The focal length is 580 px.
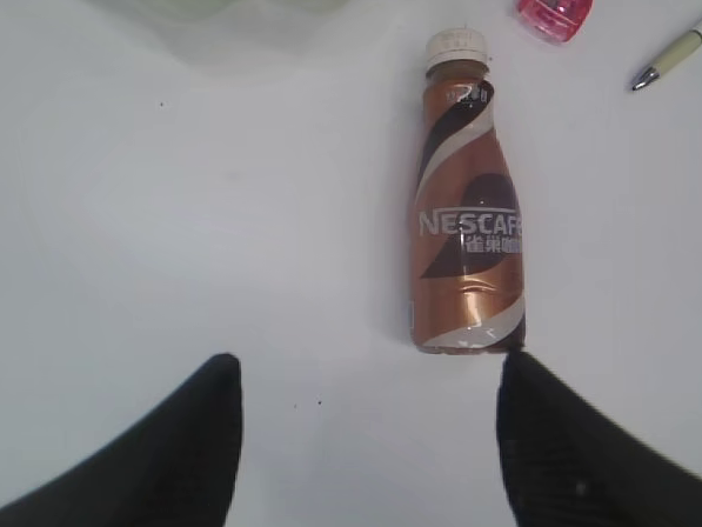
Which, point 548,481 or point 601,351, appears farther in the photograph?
point 601,351

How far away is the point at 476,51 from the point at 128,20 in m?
0.183

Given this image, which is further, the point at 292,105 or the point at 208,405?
the point at 292,105

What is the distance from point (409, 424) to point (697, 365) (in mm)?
178

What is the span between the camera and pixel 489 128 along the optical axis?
0.287 metres

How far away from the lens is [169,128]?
306 millimetres

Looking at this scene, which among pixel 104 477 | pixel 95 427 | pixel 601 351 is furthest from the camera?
pixel 601 351

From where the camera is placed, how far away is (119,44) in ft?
0.997

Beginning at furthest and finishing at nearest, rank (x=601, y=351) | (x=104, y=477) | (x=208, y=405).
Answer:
(x=601, y=351) > (x=208, y=405) > (x=104, y=477)

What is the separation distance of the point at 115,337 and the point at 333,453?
0.127 m

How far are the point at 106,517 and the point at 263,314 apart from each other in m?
0.243

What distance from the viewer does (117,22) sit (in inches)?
11.98

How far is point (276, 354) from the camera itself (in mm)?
309

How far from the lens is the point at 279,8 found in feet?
1.041

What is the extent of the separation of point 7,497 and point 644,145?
39.3 centimetres

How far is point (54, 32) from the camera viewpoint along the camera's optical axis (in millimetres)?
300

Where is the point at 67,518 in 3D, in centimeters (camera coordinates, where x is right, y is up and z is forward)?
(-3.2, -2.8, 6.7)

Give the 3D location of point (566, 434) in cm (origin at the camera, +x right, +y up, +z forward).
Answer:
(3.2, -2.5, 8.7)

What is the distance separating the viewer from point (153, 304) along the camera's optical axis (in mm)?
301

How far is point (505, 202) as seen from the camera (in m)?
0.276

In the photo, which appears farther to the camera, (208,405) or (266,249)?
(266,249)

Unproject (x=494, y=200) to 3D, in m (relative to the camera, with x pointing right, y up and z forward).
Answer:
(0.068, 0.030, 0.274)

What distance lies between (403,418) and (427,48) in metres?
0.199
